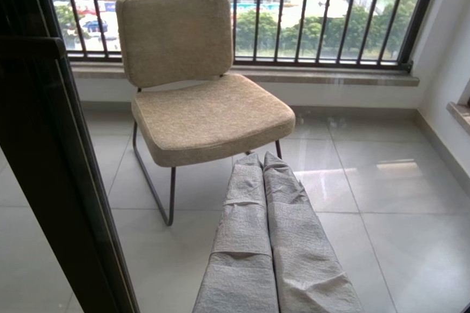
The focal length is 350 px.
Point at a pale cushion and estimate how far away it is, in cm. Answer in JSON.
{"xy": [210, 120], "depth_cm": 139.6}
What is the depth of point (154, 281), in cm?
130.0
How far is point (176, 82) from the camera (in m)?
1.627
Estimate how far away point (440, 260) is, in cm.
139.7
